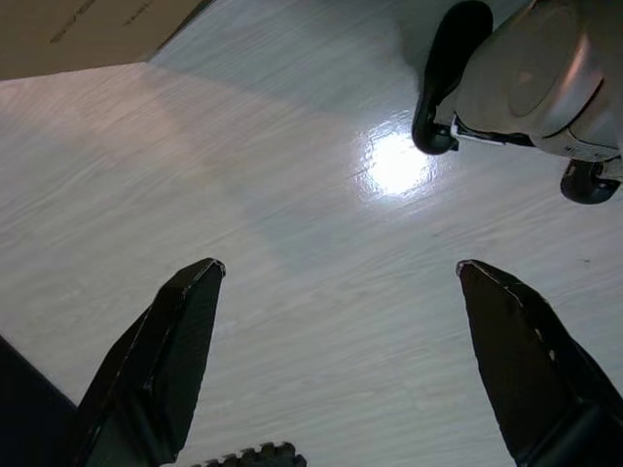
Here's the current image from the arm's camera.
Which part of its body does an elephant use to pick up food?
Its trunk
Can you tell me whether the point at (232,31) or the pale wood floor located at (291,175) is closer to the camera?
the point at (232,31)
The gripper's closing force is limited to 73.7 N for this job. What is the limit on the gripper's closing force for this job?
The gripper's closing force is limited to 73.7 N.
If I drew a straight line from the point at (394,392) to the point at (232,31), how long would it be?
68.1 centimetres
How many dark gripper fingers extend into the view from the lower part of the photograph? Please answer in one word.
Two
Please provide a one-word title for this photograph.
Gripper
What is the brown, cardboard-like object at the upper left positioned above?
The pale, wood-grained surface
